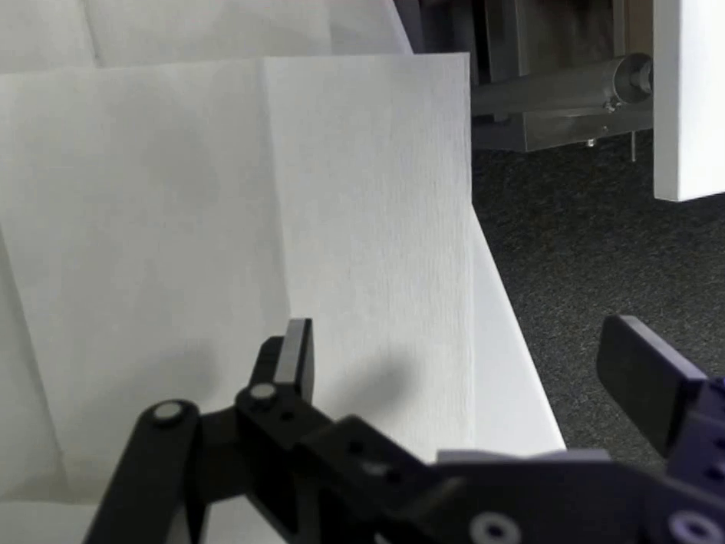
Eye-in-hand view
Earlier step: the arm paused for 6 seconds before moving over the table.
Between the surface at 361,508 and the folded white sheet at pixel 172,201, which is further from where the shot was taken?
The folded white sheet at pixel 172,201.
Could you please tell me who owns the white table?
The photo can't tell me that
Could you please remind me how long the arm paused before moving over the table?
The arm paused for 6 seconds.
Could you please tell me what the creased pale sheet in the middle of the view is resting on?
A white tabletop
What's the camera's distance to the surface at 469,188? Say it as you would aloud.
Nineteen centimetres.
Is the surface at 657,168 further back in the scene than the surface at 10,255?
Yes.
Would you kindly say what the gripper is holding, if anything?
Nothing, it's empty
